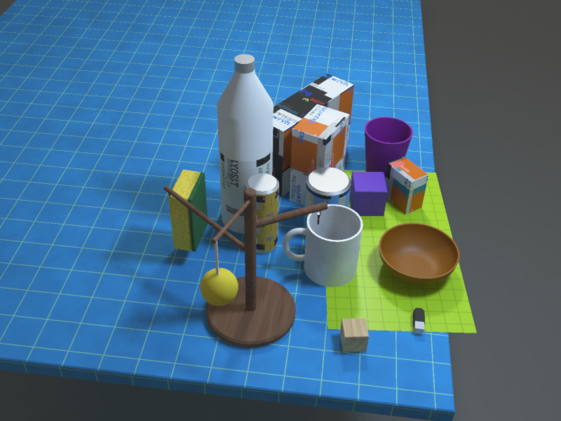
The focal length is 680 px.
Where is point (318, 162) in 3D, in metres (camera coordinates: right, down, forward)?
(0.064, -0.082, 1.161)

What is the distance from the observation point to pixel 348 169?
1326mm

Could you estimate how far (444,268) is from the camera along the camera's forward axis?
110.7 cm

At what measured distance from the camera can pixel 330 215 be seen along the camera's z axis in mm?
1101

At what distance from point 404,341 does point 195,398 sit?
800 millimetres

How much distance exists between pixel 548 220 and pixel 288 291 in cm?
140.8

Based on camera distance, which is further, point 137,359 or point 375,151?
point 375,151

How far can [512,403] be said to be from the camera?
1.666 meters

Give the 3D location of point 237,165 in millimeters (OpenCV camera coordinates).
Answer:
(-69, -71, 1086)

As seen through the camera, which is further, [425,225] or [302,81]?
[302,81]

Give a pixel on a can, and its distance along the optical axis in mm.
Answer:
(265, 209), 1077 mm

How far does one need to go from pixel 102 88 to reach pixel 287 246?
0.698 metres

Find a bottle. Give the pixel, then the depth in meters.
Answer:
[242,137], 1.049 meters

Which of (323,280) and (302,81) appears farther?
(302,81)

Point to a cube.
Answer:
(368,193)

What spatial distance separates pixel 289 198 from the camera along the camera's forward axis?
125.4 centimetres

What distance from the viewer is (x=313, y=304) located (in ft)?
3.478

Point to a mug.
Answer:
(329, 254)

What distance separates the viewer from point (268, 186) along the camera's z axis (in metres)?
1.066

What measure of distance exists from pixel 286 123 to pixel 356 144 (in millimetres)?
253

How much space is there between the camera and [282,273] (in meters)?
1.110
